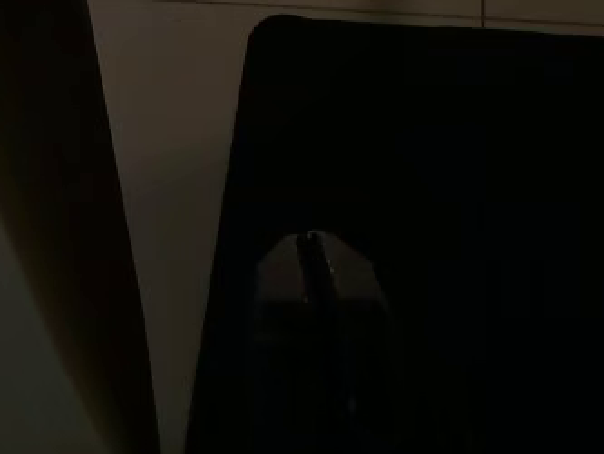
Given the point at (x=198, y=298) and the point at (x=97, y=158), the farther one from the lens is the point at (x=198, y=298).
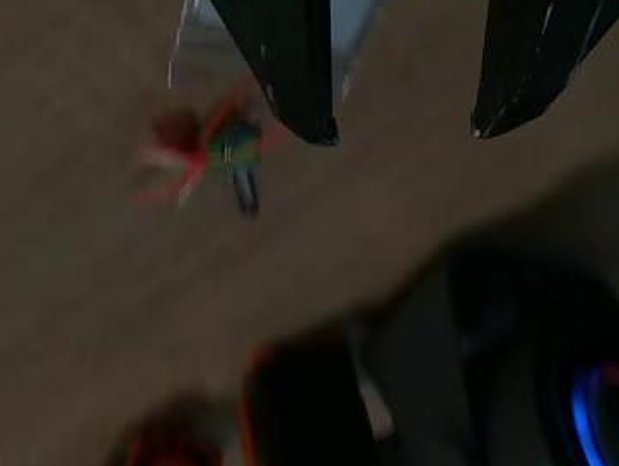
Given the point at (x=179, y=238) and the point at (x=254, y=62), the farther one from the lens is the point at (x=179, y=238).
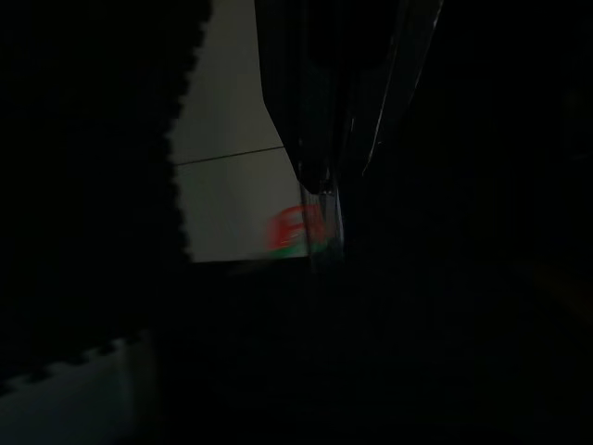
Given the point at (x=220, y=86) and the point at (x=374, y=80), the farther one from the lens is the point at (x=220, y=86).
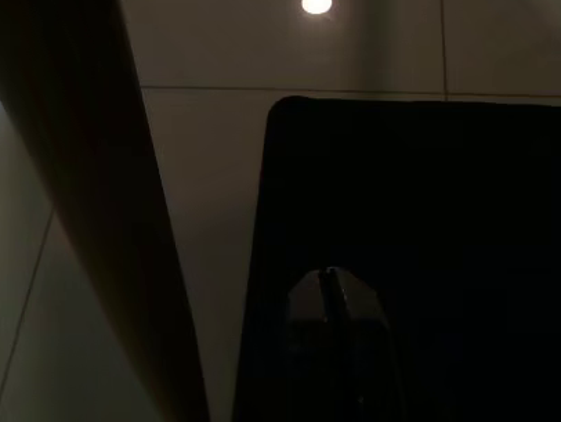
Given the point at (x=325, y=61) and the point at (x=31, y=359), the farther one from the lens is the point at (x=325, y=61).
